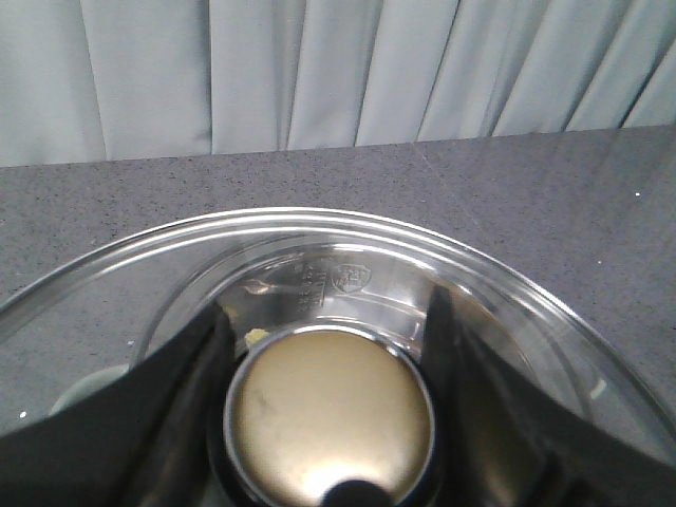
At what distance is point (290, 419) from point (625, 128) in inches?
36.26

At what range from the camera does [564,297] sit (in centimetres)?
52.9

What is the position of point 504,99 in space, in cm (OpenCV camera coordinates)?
(23.2, -18.3, 73.2)

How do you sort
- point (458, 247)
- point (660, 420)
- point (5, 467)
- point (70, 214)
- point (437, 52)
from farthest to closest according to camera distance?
point (437, 52), point (70, 214), point (458, 247), point (660, 420), point (5, 467)

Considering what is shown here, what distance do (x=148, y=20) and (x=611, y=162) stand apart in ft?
2.109

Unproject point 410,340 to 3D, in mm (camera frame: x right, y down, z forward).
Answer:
(34, 53, 248)

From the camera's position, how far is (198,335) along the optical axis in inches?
3.94

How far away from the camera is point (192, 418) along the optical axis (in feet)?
0.296

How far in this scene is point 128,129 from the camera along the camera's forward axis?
22.39 inches

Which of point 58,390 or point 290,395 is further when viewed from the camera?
point 58,390

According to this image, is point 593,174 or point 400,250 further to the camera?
point 593,174

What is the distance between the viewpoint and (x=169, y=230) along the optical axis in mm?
202

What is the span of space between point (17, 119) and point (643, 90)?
859 mm

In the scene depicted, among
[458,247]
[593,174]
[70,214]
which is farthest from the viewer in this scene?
[593,174]

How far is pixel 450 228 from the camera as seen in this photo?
0.587 meters

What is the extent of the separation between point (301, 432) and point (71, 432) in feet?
0.126

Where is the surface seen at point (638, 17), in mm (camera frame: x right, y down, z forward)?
(403, -286, 701)

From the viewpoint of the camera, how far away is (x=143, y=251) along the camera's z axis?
196mm

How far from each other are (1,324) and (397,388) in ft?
0.410

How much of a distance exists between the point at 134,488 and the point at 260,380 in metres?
0.035

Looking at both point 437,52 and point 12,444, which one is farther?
point 437,52

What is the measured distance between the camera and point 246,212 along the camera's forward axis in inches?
8.68

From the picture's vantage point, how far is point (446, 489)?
0.326 ft
